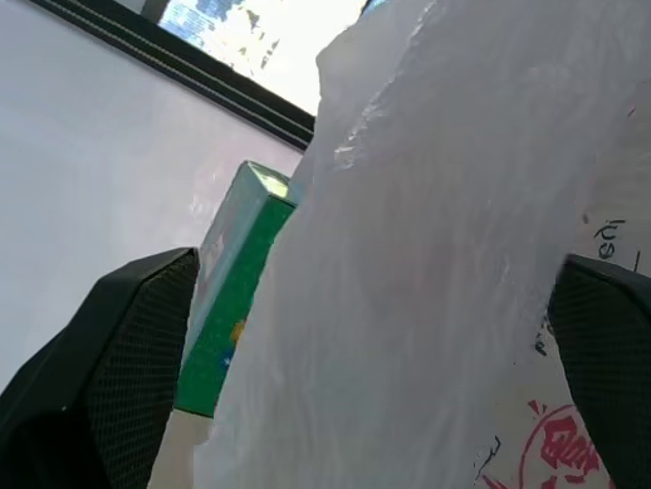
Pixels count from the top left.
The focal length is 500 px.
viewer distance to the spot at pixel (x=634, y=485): 7.7 cm
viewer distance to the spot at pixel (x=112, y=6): 79.1 cm
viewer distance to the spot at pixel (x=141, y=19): 79.5 cm
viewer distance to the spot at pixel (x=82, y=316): 6.9 cm
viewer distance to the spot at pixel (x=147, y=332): 7.6 cm
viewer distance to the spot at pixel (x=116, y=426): 6.6 cm
